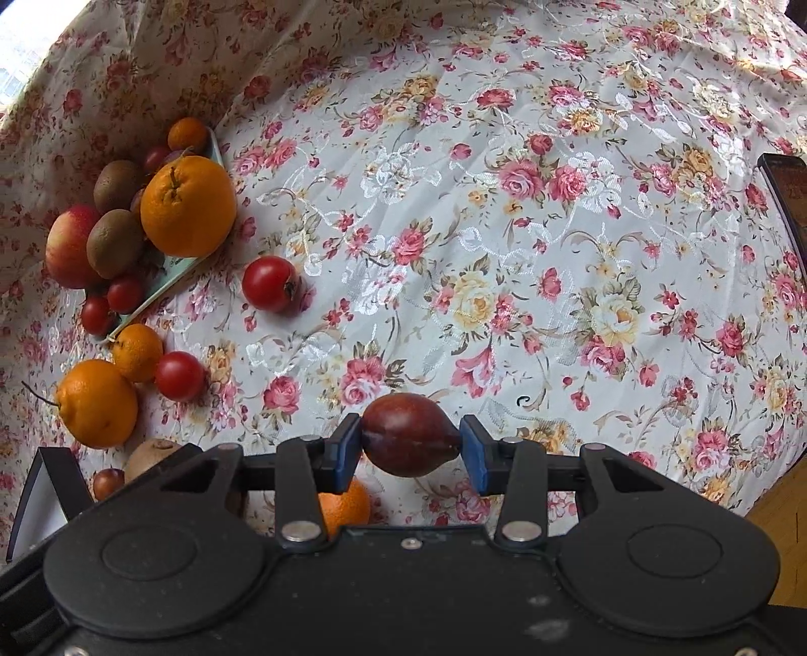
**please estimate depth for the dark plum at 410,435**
12.9 centimetres

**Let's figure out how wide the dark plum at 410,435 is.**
3.3 centimetres

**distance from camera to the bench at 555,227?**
20.6 centimetres

